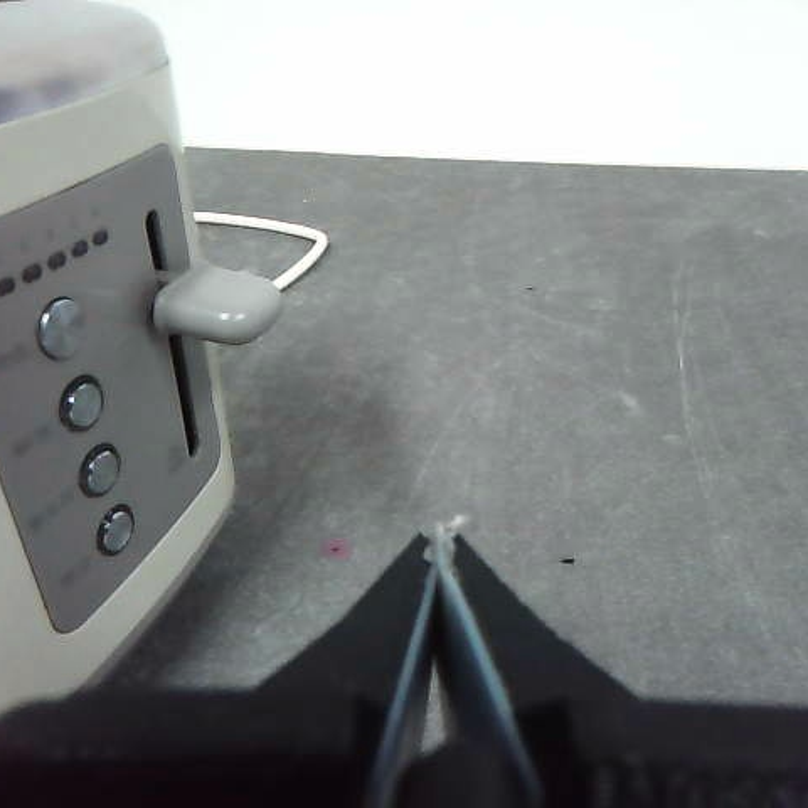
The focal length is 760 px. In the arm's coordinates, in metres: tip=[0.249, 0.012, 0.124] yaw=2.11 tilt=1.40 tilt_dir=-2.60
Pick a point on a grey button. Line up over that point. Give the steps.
Grey button: pixel (118, 522)
Where the gripper would land: below the image
Offset right in the image ≈ -0.089 m
Offset up in the image ≈ 0.059 m
Image right, in the arm's axes = (cos(yaw), sin(yaw)) = (cos(2.11), sin(2.11)) = (-0.513, 0.858)
Image up, in the arm's axes = (-sin(yaw), cos(yaw)) = (-0.858, -0.513)
Move = offset right × image right + offset up × image up = -0.089 × (-0.513, 0.858) + 0.059 × (-0.858, -0.513) = (-0.005, -0.107) m
New position = tip + move = (0.249, 0.012) + (-0.005, -0.107) = (0.244, -0.095) m
Distance to move = √((-0.005)² + (-0.107)²) = 0.107 m
Already lined up (within 0.02 m)? 0.107 ≥ 0.02, so no
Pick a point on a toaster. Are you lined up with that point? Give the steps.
Toaster: pixel (69, 458)
Where the gripper would land: below the image
Offset right in the image ≈ -0.092 m
Offset up in the image ≈ 0.049 m
Image right, in the arm's axes = (cos(yaw), sin(yaw)) = (cos(2.11), sin(2.11)) = (-0.513, 0.858)
Image up, in the arm's axes = (-sin(yaw), cos(yaw)) = (-0.858, -0.513)
Move = offset right × image right + offset up × image up = -0.092 × (-0.513, 0.858) + 0.049 × (-0.858, -0.513) = (0.005, -0.104) m
New position = tip + move = (0.249, 0.012) + (0.005, -0.104) = (0.254, -0.092) m
Distance to move = √(0.005² + (-0.104)²) = 0.104 m
Lined up (within 0.02 m)? 0.104 ≥ 0.02, so no
